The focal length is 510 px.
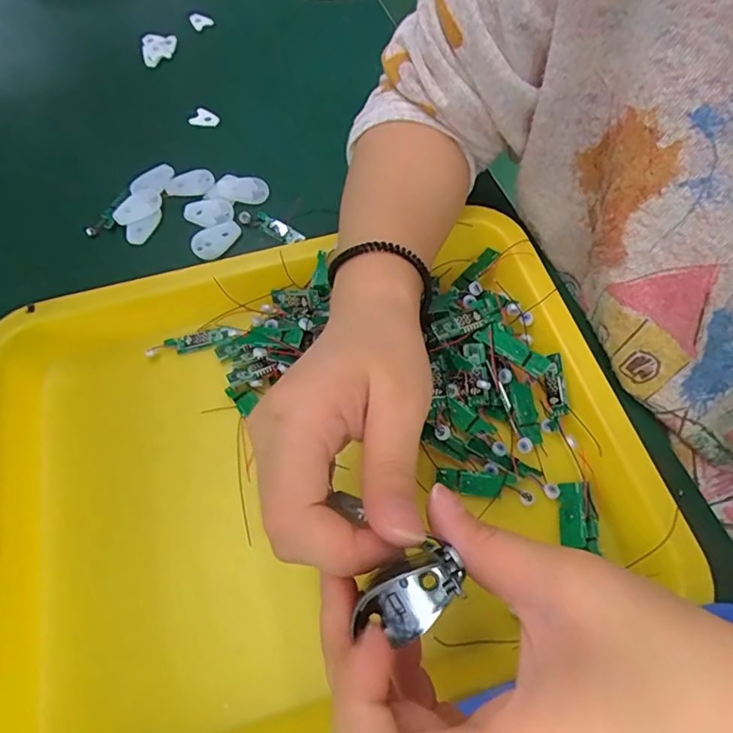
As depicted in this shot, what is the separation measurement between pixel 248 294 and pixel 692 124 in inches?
9.45

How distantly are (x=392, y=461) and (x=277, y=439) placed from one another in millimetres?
37

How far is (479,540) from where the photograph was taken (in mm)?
158

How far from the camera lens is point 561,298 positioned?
0.289 metres

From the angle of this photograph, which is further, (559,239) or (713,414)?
(559,239)

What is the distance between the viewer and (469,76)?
263 mm

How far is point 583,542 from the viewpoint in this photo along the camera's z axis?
25.0 cm

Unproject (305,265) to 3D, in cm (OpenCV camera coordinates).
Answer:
(-3.8, -6.3, 31.4)

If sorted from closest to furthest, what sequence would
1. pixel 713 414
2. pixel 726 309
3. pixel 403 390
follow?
pixel 403 390, pixel 726 309, pixel 713 414

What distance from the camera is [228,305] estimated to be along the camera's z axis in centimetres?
31.9

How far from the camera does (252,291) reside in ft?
1.040

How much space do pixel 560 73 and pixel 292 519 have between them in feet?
0.746

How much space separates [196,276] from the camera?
0.309 meters

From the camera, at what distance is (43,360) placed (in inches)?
11.46

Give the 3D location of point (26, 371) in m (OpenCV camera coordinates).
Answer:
(-0.193, 0.003, 0.287)

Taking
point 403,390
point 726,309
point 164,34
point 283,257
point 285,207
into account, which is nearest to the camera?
point 403,390

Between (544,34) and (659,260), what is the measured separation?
0.117 meters

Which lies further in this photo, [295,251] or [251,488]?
[295,251]

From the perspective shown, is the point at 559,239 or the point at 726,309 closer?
the point at 726,309

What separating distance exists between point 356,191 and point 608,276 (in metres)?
0.144

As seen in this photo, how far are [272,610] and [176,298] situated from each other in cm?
18.7

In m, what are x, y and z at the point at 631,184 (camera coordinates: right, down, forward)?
(0.119, -0.081, 0.226)

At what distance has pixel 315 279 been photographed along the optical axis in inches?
12.25
